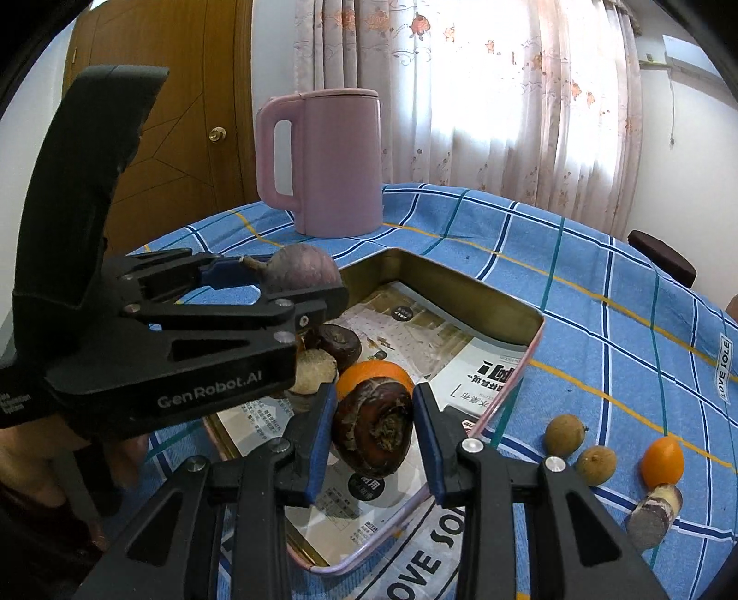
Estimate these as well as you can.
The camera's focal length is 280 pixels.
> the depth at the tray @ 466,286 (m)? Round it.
0.21 m.
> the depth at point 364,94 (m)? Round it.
0.28 m.
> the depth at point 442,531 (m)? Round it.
0.11 m.
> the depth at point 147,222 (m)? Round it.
0.73 m.
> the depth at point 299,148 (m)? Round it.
0.32 m.
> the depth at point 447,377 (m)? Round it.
0.19 m.
